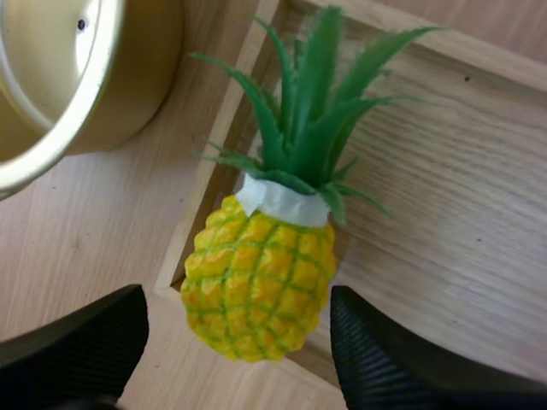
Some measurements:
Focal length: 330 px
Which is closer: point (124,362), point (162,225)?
point (124,362)
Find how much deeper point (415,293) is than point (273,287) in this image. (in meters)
0.041 m
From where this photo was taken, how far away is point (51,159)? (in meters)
0.119 m
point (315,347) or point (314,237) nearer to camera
point (314,237)
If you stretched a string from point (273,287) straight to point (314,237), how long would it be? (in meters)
0.022 m
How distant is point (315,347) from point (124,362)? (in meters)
0.101 m
